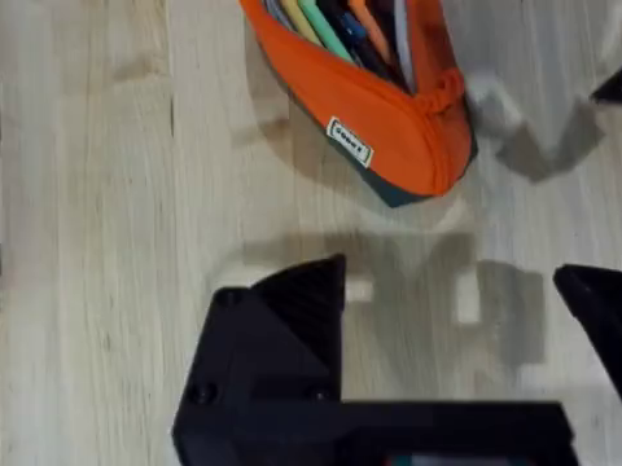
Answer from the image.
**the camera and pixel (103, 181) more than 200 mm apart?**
Yes.

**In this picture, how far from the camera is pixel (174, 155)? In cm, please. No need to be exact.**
37 cm.

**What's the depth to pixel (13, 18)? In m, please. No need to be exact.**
0.40 m.

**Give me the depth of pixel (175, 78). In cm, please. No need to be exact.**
38 cm.

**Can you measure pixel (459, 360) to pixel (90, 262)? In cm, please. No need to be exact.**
28 cm.

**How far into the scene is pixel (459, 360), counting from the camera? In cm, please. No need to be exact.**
33 cm.

